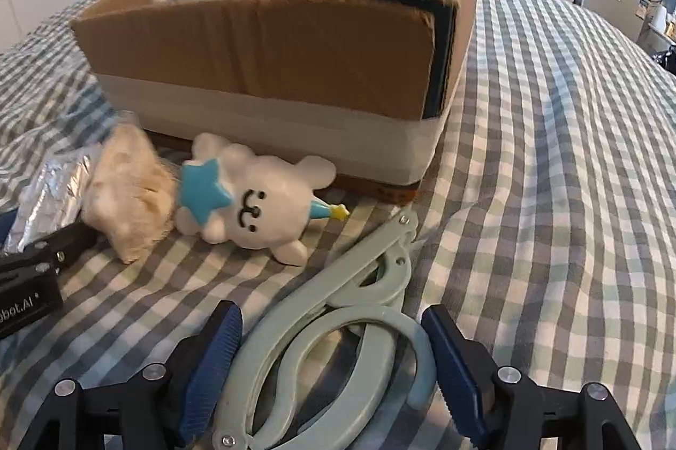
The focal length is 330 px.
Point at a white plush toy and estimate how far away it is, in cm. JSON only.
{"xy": [253, 201], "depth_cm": 13.7}
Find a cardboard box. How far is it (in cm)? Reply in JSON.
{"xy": [346, 66], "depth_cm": 10.6}
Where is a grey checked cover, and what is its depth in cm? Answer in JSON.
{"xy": [589, 237], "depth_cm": 12.7}
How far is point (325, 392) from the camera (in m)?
0.110
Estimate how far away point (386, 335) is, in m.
0.117
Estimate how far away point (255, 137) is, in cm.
15.3
